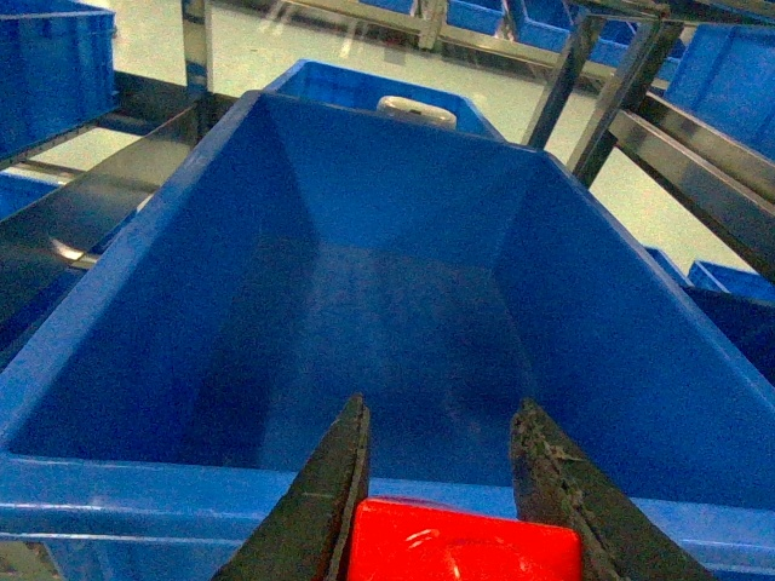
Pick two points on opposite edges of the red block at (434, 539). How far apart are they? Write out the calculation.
Physical size ~ 3.3 cm
Opposite edges: (351, 539), (580, 539)
Size in the image = 580 - 351 = 229 px
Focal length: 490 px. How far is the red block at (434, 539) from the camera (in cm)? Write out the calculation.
Depth = focal length * physical size / size in the image = 490 * 3.3 / 229 = 7.1 cm
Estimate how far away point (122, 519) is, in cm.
13.8
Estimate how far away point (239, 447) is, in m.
0.361
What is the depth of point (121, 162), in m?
0.626
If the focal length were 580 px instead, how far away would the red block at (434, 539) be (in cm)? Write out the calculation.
Depth = focal length * physical size / size in the image = 580 * 3.3 / 229 = 8.4 cm
